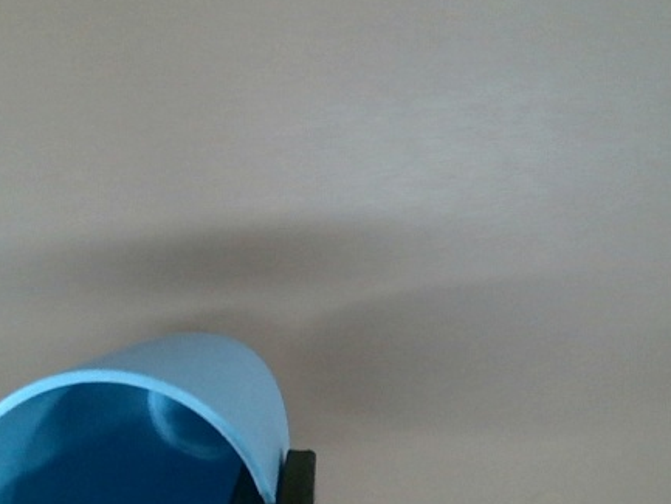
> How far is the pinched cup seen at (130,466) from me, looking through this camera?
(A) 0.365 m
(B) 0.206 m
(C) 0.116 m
(B)
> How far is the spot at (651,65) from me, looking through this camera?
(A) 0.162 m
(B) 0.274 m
(B)
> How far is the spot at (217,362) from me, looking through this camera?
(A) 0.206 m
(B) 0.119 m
(A)
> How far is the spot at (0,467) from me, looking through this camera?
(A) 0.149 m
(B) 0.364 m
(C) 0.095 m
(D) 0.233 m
(A)
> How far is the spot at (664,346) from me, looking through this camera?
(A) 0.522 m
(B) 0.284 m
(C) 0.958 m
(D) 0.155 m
(B)
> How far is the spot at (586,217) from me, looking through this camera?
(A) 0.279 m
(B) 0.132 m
(A)
